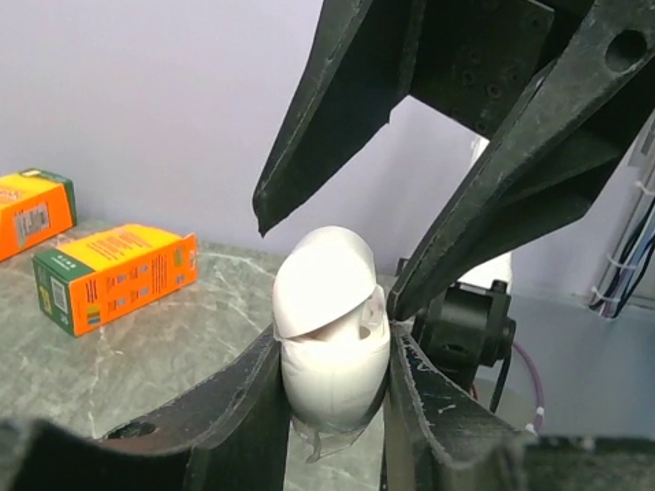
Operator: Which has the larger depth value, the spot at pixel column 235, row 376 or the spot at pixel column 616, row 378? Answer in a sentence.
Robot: In this photo, of the spot at pixel column 235, row 376 and the spot at pixel column 616, row 378, the more distant one is the spot at pixel column 616, row 378.
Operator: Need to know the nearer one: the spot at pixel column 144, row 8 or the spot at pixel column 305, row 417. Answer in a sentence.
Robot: Comparing the spot at pixel column 144, row 8 and the spot at pixel column 305, row 417, the smaller distance from the camera belongs to the spot at pixel column 305, row 417.
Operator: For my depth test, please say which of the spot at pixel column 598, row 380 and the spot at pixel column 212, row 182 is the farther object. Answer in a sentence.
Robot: Between the spot at pixel column 598, row 380 and the spot at pixel column 212, row 182, the object deeper in the scene is the spot at pixel column 212, row 182.
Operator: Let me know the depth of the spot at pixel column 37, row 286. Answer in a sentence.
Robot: The photo places the spot at pixel column 37, row 286 at a depth of 0.585 m.
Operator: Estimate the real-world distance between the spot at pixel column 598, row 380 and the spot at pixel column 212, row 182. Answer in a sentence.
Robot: The distance from the spot at pixel column 598, row 380 to the spot at pixel column 212, row 182 is 0.579 m.
